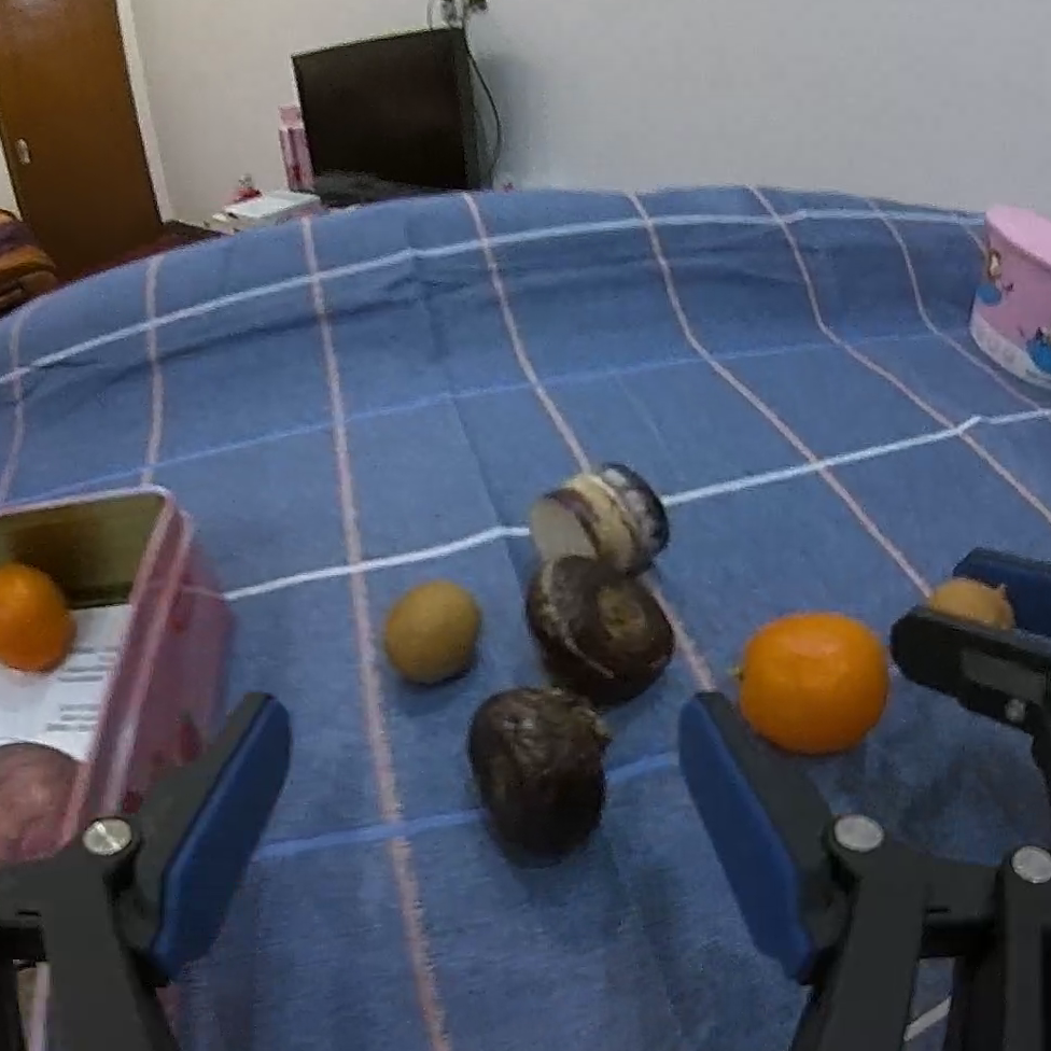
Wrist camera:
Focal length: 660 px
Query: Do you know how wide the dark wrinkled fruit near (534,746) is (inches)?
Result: 1.1 in
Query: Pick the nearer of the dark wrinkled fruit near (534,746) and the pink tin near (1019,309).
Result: the dark wrinkled fruit
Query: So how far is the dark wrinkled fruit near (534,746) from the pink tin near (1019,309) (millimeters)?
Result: 375 mm
